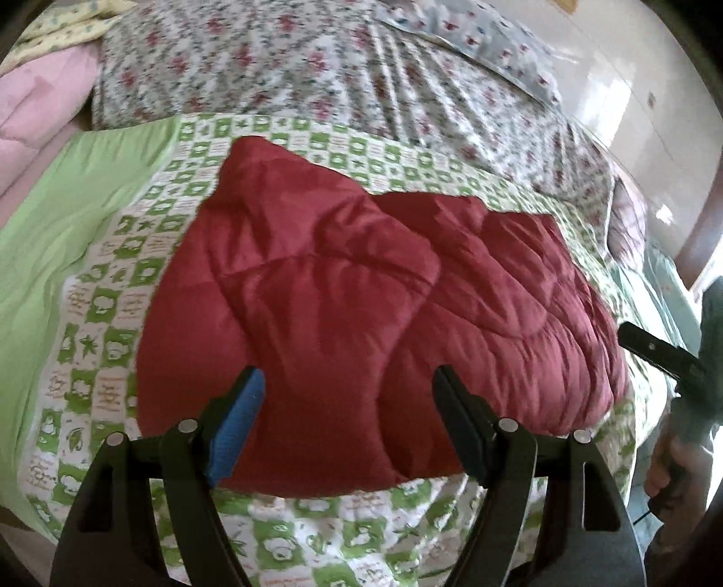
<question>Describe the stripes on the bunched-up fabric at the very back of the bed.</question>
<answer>It has flowers, not stripes.</answer>
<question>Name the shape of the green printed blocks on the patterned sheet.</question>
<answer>Roughly square</answer>
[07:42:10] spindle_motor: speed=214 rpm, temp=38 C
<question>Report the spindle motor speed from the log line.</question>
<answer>The spindle motor speed is 214 rpm.</answer>
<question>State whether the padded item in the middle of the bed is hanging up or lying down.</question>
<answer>It is lying down on the patterned sheet.</answer>
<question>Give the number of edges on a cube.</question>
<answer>Twelve edges</answer>
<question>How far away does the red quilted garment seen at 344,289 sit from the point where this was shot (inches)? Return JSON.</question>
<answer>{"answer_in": 7}</answer>
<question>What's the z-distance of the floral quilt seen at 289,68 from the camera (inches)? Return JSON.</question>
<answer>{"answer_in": 16}</answer>
